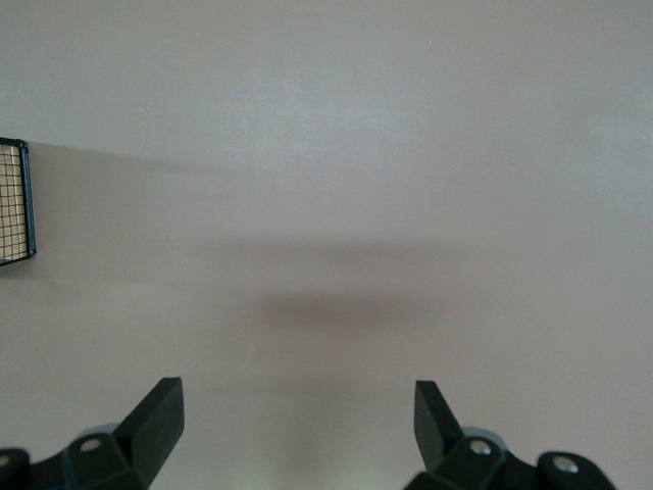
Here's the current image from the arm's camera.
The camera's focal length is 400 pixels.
Which of these is closer to the viewer: the spot at <176, 362> or the spot at <471, 445>?
Answer:
the spot at <471, 445>
Depth of the spot at <216, 156> from the viewer? (Unit: cm)
Answer:
53.2 cm
Tell me if the spot at <24, 212> is beyond 90 cm from the camera. (yes/no)
Answer:
no
For this image, determine the depth of the spot at <46, 31>. (Unit: cm)
Answer:
49.9 cm
